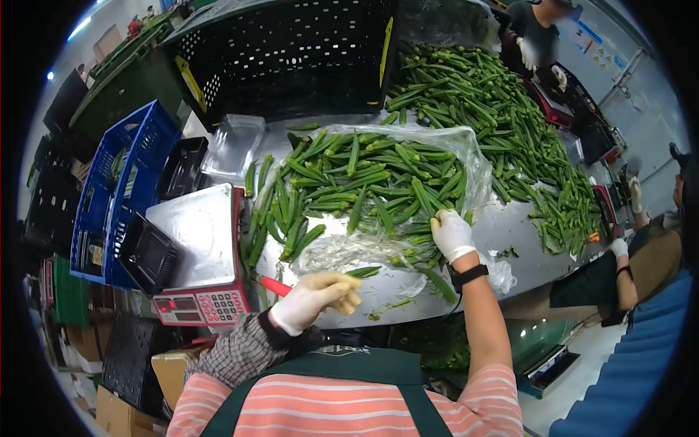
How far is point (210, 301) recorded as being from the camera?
380 mm

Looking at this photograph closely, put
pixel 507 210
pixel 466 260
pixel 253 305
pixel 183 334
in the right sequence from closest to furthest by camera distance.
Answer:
pixel 466 260
pixel 253 305
pixel 507 210
pixel 183 334

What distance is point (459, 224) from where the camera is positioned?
1.281 ft

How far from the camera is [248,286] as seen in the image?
44.4cm

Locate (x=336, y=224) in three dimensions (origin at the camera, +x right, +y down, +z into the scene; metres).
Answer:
(-0.050, 0.011, 0.525)

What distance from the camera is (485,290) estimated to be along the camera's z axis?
1.042 ft

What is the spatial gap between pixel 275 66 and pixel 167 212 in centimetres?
65.8

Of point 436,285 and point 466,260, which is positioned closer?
point 466,260

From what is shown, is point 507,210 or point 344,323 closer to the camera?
point 344,323

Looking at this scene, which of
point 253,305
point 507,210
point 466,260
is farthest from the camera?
point 507,210

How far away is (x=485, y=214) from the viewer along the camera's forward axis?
552 millimetres

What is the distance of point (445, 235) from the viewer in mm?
396

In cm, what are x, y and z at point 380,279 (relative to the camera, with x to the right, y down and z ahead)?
(5.1, 13.3, 48.8)

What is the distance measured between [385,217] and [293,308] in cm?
29.8

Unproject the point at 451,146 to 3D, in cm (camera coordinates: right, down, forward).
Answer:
(26.2, -20.6, 56.2)

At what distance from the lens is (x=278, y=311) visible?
0.266 m

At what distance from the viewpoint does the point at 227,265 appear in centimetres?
37.2

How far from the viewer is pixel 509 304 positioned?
1286 millimetres

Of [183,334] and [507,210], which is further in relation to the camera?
[183,334]

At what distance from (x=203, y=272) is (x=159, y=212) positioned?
0.224 metres

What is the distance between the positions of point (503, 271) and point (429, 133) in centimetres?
40.8

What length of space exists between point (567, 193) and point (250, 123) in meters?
1.175

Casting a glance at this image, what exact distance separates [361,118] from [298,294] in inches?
22.43
